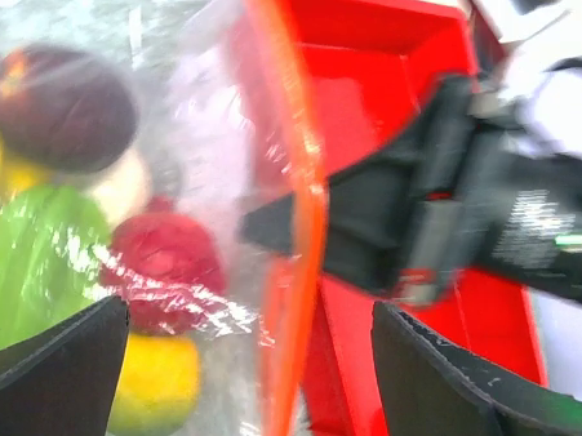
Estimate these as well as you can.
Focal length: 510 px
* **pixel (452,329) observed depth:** 580 mm
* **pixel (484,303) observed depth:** 576 mm
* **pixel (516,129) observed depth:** 199 mm
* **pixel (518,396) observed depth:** 80 mm
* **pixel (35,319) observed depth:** 221 mm
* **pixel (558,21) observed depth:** 207 mm
